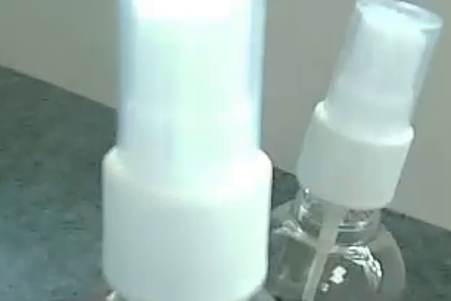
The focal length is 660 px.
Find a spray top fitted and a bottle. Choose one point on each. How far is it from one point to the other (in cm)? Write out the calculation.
Spray top fitted: pixel (358, 136), depth ≈ 13.8 cm
Bottle: pixel (336, 258), depth ≈ 15.3 cm
Gap in the image plane ≈ 2.7 cm
Depth gap = 15.3 − 13.8 = 1.5 cm
Straight-line distance = √(gap in the image plane² + depth gap²) = √(2.7² + 1.5²) = 3.1 cm
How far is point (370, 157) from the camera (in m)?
0.14
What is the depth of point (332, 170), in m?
0.14
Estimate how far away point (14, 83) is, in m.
0.45
